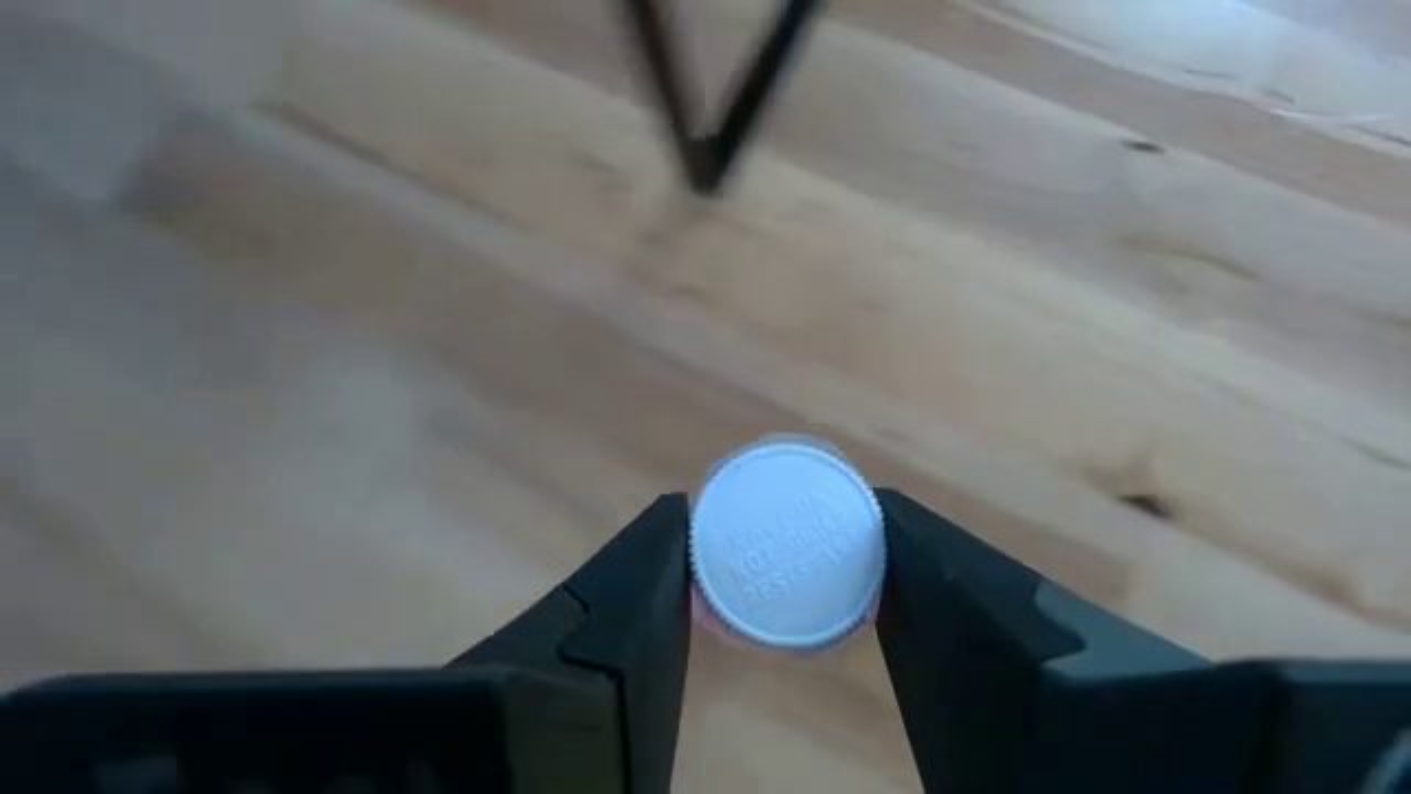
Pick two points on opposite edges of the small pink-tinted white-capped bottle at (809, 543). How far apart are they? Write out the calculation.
Real size ≈ 2.6 cm
Edges: (688, 543), (885, 543)
Apparent size = 885 - 688 = 197 px
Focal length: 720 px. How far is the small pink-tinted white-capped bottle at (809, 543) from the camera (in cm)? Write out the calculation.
Distance = focal length · real size / apparent size = 720 · 2.6 / 197 = 9.5 cm
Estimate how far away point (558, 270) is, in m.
0.189
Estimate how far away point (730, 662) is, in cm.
16.7
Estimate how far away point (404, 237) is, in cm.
19.5
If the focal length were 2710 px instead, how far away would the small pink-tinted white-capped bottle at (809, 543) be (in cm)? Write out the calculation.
Distance = focal length · real size / apparent size = 2710 · 2.6 / 197 = 35.8 cm
